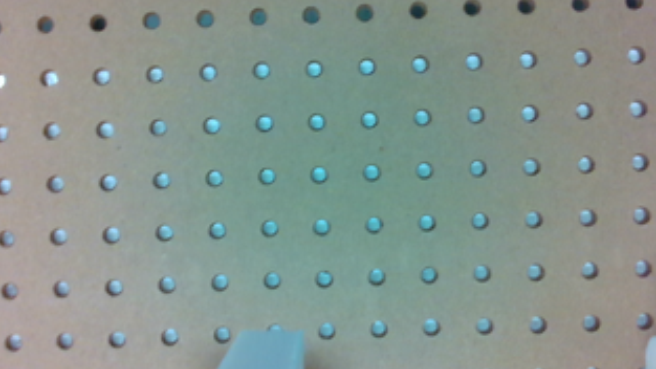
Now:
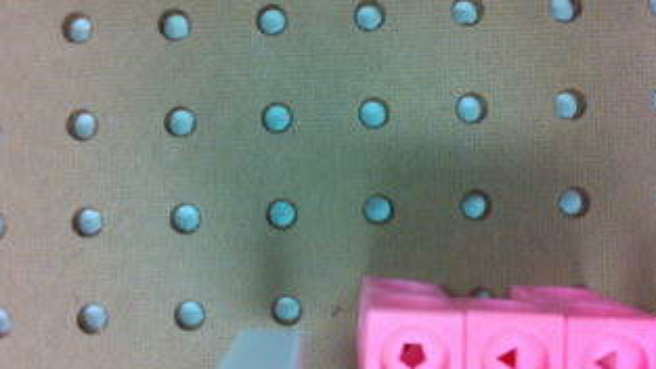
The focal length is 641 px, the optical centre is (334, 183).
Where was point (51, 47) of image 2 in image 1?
[47, 300]
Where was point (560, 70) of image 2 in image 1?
[321, 313]
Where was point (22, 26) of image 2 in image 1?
[31, 288]
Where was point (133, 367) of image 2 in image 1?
out of view
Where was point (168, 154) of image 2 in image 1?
[110, 357]
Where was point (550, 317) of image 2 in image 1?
out of view
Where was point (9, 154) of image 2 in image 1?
[25, 356]
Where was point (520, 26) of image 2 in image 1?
[300, 289]
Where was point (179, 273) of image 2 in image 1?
out of view
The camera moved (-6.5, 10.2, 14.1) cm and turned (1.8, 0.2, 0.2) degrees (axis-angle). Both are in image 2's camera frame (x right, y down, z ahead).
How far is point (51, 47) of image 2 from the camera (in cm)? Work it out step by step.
Match in image 1: (47, 300)
Lens distortion: small
Corrected for the turn = (47, 300) rotated by (-1.8, -0.2, -0.2) degrees = (43, 322)
Parallax in y = 322 - 47 = 275 px
Pixels from centre = 322 - 183 = 139 px
Depth = (focal length * move down - pixels from centre * move ahead) / parallax = (641 * 10.2 - 139 * 14.1) / 275 = (6538.2 - 1959.9) / 275 = 4578.3 / 275 = 16.6 cm
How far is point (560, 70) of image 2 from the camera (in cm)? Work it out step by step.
Match in image 1: (321, 313)
Lens distortion: small
Corrected for the turn = (321, 313) rotated by (-1.8, -0.2, -0.2) degrees = (319, 334)
Parallax in y = 334 - 70 = 264 px
Pixels from centre = 334 - 183 = 151 px
Depth = (focal length * move down - pixels from centre * move ahead) / parallax = (641 * 10.2 - 151 * 14.1) / 264 = (6538.2 - 2129.1) / 264 = 4409.1 / 264 = 16.7 cm
